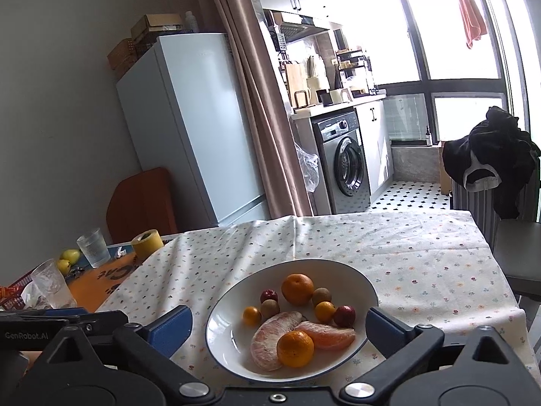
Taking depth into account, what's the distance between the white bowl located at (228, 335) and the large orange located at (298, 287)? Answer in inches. 4.2 in.
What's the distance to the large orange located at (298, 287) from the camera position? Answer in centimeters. 35.8 cm.
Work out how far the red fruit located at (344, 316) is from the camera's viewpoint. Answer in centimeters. 30.8 cm.
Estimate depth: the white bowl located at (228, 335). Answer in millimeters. 337 mm.
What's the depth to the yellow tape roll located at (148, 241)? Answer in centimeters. 66.0 cm.
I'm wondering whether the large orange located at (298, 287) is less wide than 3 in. Yep.
